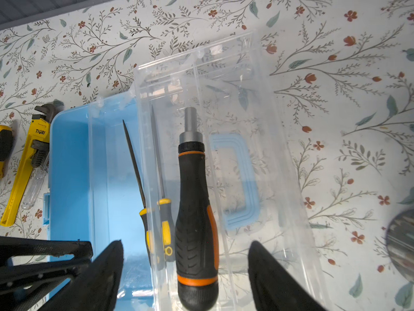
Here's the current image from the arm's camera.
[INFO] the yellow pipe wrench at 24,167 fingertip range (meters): 0.410
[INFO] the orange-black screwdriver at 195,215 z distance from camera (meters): 0.136
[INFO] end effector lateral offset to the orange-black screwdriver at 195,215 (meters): 0.010 right
